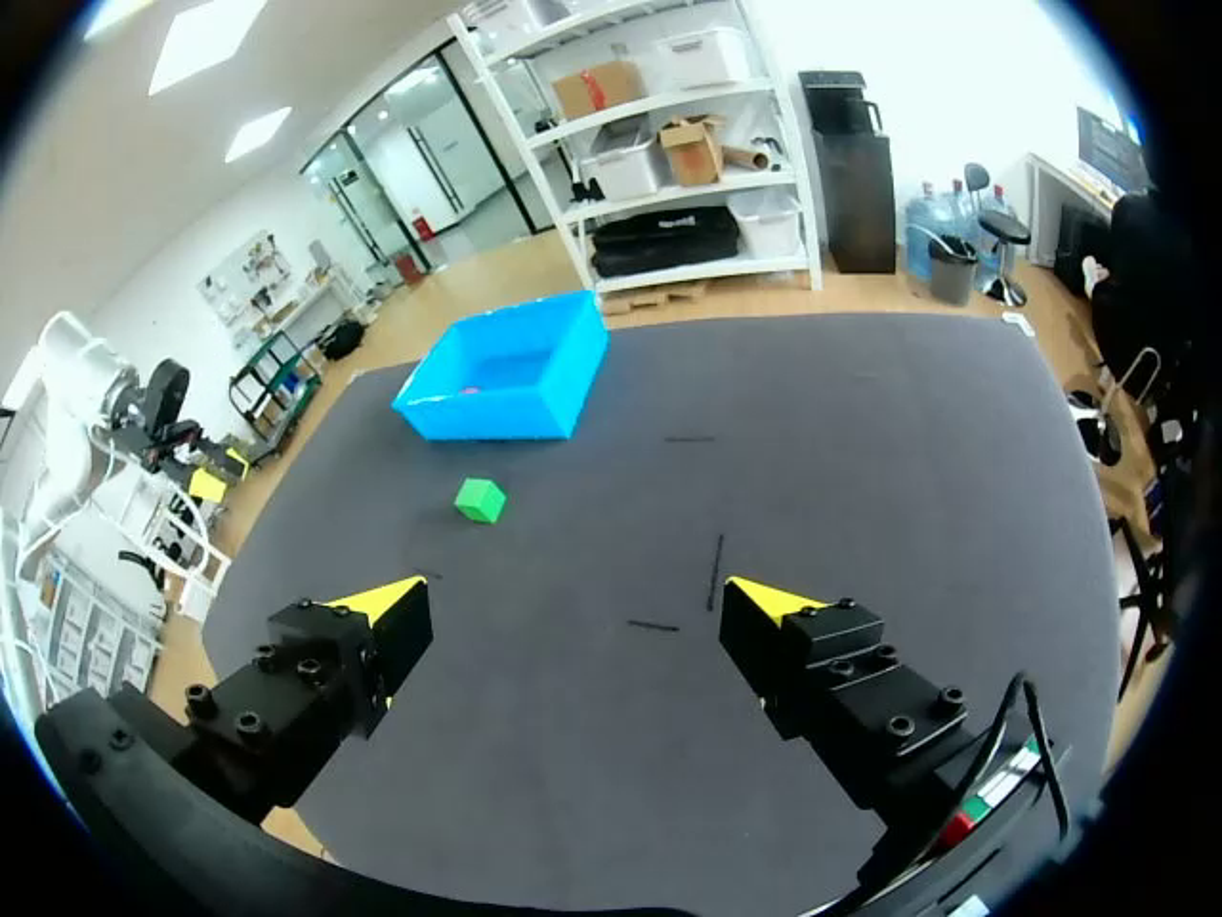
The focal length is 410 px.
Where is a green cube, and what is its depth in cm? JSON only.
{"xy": [478, 501], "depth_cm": 35.3}
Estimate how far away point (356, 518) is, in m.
0.456
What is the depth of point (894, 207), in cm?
113.9
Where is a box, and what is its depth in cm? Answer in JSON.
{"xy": [512, 400], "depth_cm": 37.1}
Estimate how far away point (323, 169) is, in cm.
289.4
